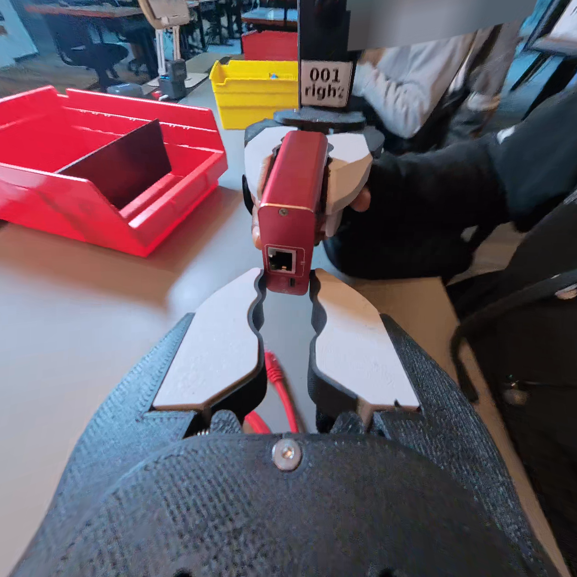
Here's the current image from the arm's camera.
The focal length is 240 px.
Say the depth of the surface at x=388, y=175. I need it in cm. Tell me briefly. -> Around 27.3cm.
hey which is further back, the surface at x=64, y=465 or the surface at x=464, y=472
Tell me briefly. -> The surface at x=64, y=465 is further away.
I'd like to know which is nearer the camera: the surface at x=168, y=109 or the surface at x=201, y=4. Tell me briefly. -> That's the surface at x=168, y=109.
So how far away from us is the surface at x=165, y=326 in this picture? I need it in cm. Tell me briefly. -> Somewhere near 23.8cm.
